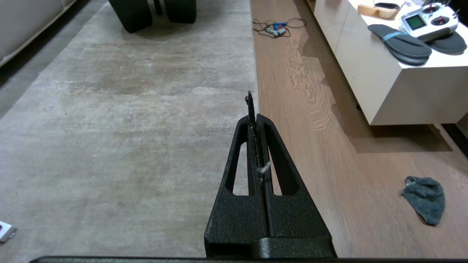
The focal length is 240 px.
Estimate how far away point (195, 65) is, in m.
1.529
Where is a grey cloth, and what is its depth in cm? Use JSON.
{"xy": [423, 192], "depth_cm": 88.5}
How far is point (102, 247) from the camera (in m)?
0.847
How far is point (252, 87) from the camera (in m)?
1.333
